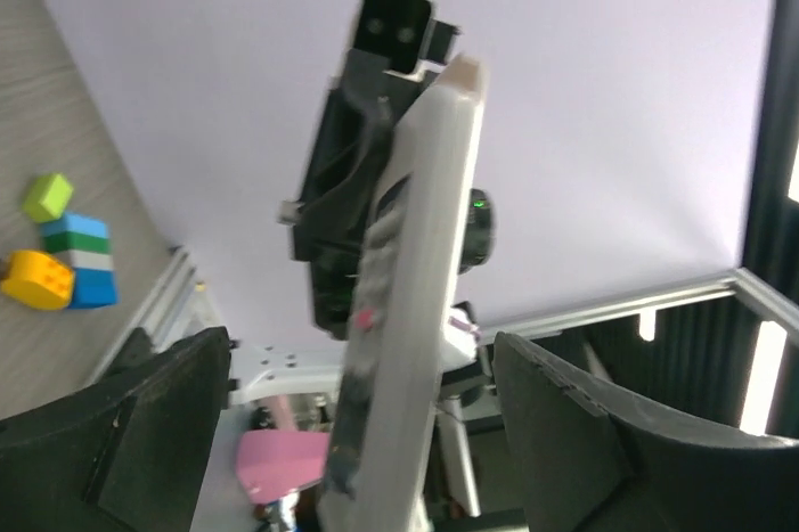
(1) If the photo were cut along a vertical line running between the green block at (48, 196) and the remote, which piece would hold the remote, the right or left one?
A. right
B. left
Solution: A. right
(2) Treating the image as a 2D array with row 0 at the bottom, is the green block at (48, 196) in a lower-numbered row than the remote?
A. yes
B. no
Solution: B. no
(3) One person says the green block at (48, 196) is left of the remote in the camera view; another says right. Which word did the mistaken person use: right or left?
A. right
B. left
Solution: A. right
